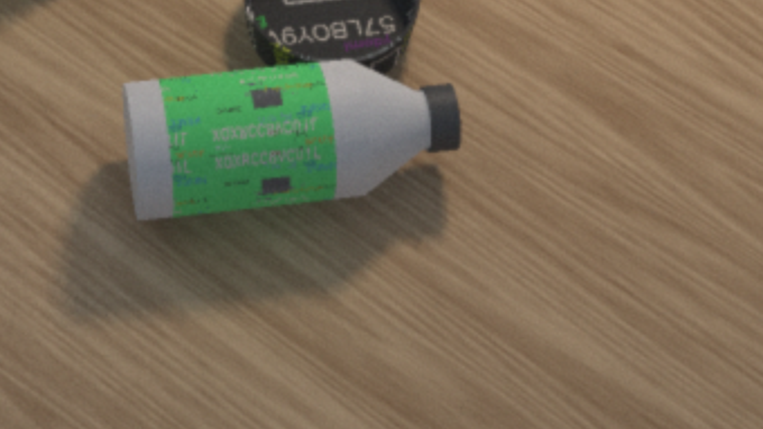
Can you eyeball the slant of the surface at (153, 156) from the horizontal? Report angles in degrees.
Approx. 39 degrees
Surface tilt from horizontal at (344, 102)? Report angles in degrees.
Approx. 11 degrees
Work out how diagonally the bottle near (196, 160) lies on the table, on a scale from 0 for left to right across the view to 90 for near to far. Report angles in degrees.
Approx. 11 degrees
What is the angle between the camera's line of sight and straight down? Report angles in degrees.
Approx. 32 degrees
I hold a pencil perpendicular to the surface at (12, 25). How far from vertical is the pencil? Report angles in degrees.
Approx. 0 degrees
